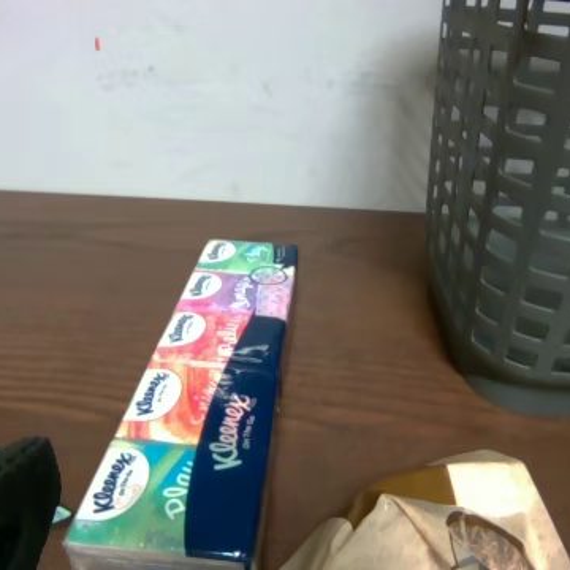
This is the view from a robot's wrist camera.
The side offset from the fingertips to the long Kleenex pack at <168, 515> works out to 2.1 in to the left.
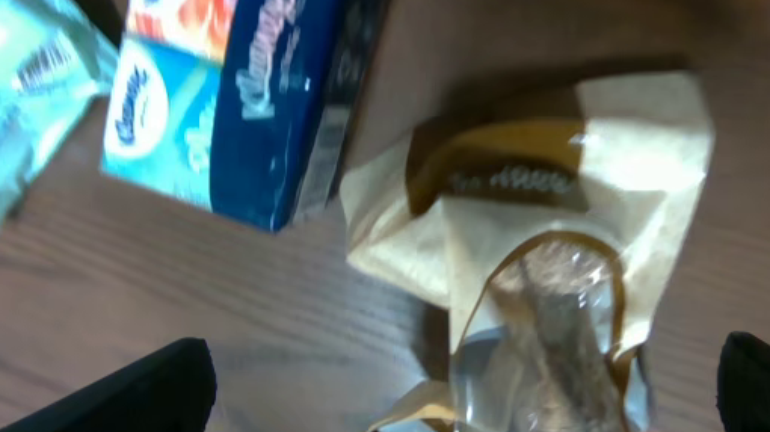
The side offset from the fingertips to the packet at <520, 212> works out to 1.0 in to the right.
